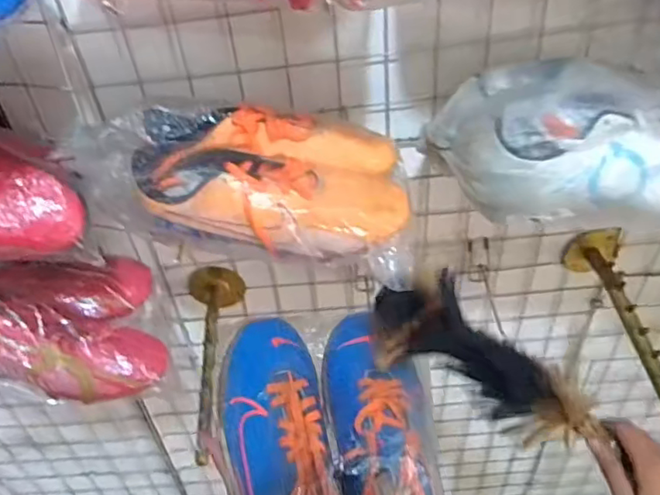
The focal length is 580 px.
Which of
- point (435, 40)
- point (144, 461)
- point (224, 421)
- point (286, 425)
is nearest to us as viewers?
point (286, 425)

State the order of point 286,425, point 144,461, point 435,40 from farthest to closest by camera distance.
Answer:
point 144,461, point 435,40, point 286,425

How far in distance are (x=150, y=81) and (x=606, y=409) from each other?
859 mm

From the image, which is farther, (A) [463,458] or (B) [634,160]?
(A) [463,458]

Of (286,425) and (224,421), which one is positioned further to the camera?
(224,421)

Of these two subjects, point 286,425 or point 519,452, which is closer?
point 286,425

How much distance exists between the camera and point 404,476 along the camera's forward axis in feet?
1.452

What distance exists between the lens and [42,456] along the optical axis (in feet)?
3.441

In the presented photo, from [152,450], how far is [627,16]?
3.158ft

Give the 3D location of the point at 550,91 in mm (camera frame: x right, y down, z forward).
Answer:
(179, -124, 499)

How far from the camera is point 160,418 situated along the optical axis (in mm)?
976

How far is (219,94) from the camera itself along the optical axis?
2.014 feet

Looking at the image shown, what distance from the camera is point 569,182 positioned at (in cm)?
48.0

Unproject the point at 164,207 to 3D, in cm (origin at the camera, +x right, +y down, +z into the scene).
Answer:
(-14.3, -3.2, 50.3)

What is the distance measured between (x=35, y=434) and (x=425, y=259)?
759 mm

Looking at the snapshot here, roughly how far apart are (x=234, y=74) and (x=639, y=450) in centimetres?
50.6

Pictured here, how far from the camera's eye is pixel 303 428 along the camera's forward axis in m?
0.466

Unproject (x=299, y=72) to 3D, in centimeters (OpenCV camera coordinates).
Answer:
(-3.2, -17.2, 60.5)

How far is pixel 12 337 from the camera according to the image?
0.594m

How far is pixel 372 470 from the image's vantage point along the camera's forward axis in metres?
0.440

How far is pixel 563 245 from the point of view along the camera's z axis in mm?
773

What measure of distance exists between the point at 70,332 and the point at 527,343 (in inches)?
25.42

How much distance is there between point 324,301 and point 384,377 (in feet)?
1.000
